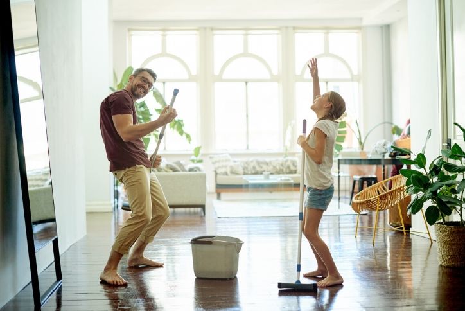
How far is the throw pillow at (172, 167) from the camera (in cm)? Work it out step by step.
Edges: (166, 163), (181, 171)
True span: about 23.9 cm
Span in pixels = sqrt((181 - 166)^2 + (171 - 163)^2) = 17 px
Focal length: about 560 px
Distance from the camera = focal length * true span / span in pixels = 560 * 23.9 / 17 = 787.3 cm
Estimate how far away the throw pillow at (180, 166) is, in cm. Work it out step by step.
Edges: (176, 160), (185, 171)
True span: about 20.4 cm
Span in pixels = sqrt((185 - 176)^2 + (171 - 160)^2) = 14 px
Distance from the camera = focal length * true span / span in pixels = 560 * 20.4 / 14 = 816.0 cm
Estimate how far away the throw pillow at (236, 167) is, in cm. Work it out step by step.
Edges: (228, 168), (242, 168)
True span: about 26.3 cm
Span in pixels = 242 - 228 = 14 px
Distance from the camera = focal length * true span / span in pixels = 560 * 26.3 / 14 = 1052.0 cm
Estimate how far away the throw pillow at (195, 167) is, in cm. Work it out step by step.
Edges: (186, 167), (203, 167)
True span: about 25.6 cm
Span in pixels = 203 - 186 = 17 px
Distance from the camera = focal length * true span / span in pixels = 560 * 25.6 / 17 = 843.3 cm
